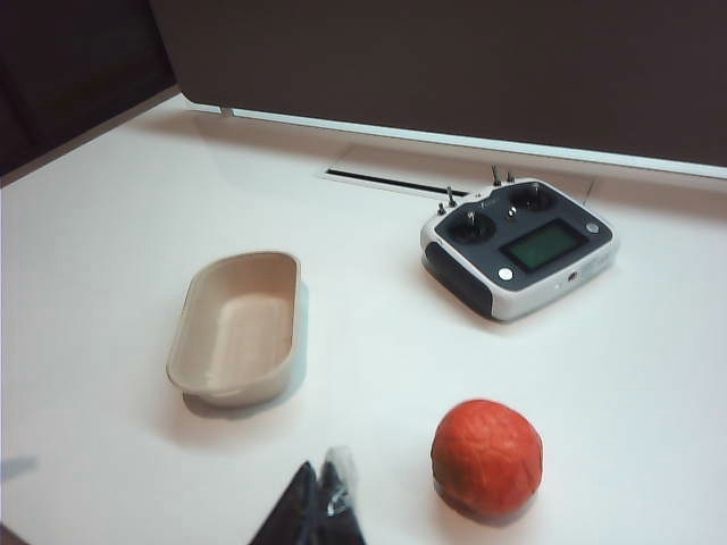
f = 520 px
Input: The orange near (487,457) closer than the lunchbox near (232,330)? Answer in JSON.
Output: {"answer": true}
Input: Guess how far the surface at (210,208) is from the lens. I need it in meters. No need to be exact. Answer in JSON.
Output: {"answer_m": 0.75}
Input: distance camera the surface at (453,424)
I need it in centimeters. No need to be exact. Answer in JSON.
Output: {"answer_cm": 35}
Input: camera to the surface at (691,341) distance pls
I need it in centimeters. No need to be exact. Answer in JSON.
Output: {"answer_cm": 47}
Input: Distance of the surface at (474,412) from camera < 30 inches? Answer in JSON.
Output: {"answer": true}
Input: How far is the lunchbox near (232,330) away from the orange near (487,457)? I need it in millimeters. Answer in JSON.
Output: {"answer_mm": 309}
